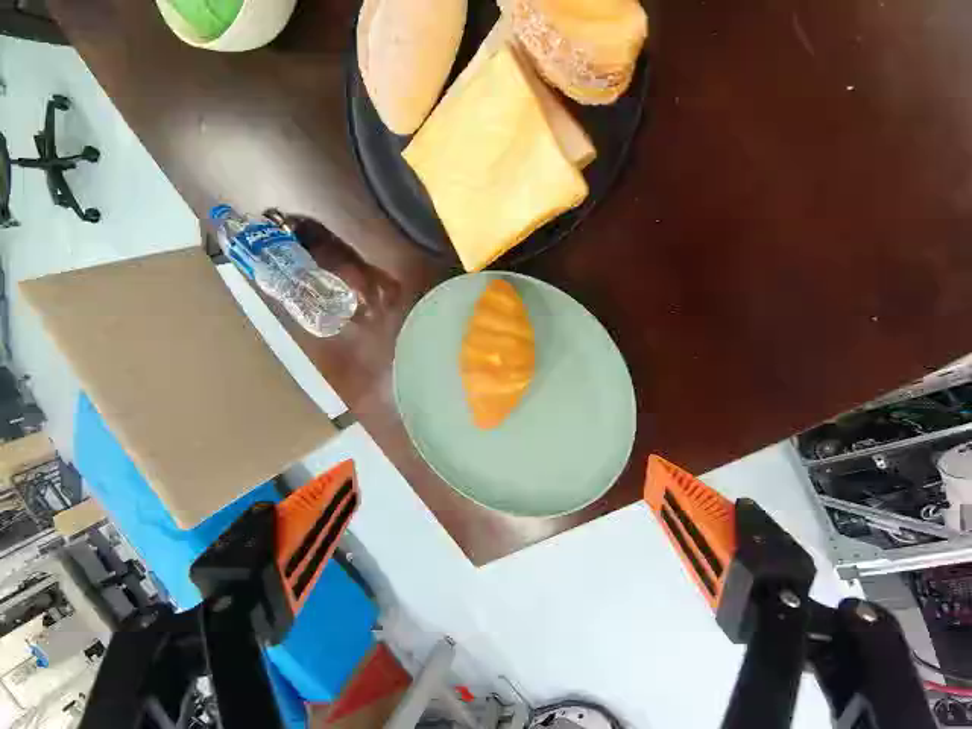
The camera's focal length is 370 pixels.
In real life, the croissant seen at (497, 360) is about 140 millimetres long.
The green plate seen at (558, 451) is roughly 259 millimetres across.
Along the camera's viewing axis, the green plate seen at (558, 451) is 365 millimetres out.
